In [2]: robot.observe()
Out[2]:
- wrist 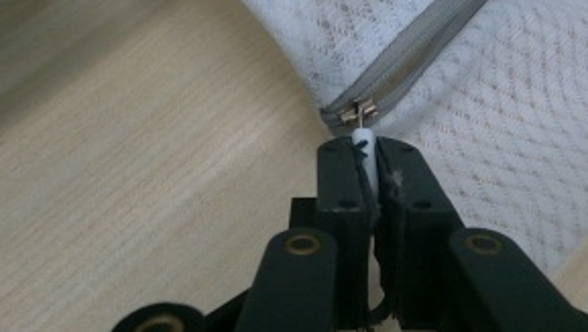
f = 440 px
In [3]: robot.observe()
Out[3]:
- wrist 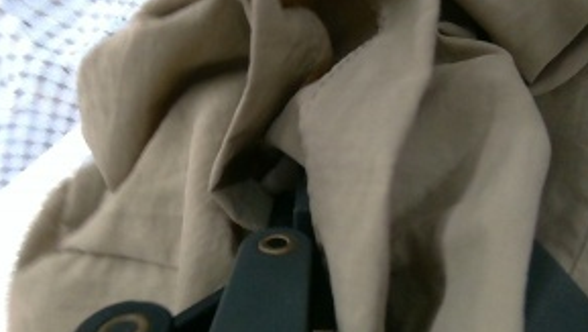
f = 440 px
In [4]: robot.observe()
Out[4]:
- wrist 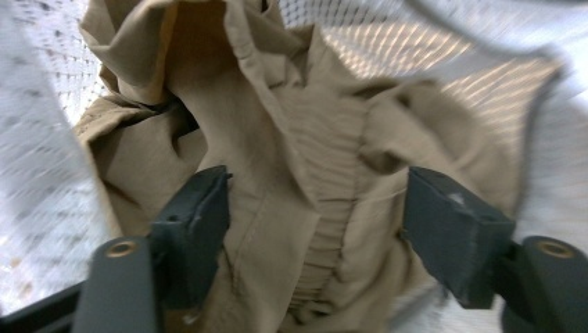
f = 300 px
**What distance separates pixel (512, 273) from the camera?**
I'd say 0.060 m.

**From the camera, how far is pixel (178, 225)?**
0.066 m, roughly.

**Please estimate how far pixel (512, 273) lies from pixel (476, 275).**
Just about 0.007 m.

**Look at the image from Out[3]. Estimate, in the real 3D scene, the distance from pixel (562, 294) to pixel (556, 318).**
The distance is about 0.006 m.

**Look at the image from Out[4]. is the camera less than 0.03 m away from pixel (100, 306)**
no

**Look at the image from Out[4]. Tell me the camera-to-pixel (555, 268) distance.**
It's roughly 0.057 m from the lens.

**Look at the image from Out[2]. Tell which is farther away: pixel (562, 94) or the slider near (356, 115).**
Pixel (562, 94) is further away.

